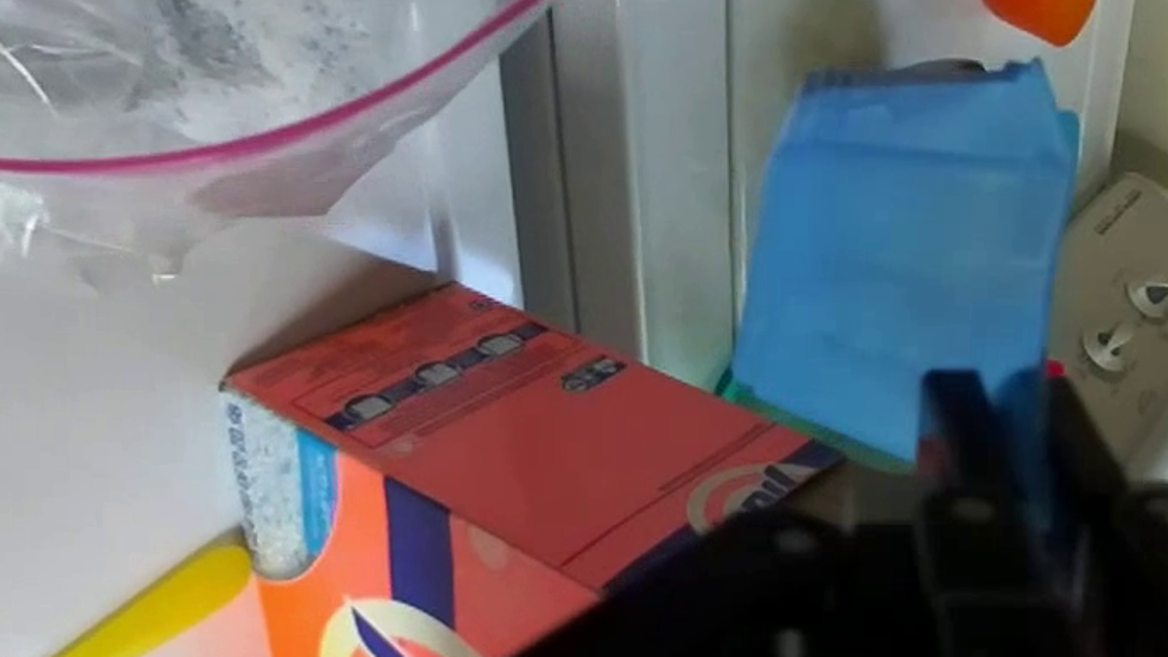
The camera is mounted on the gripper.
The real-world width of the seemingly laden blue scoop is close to 0.04 m.
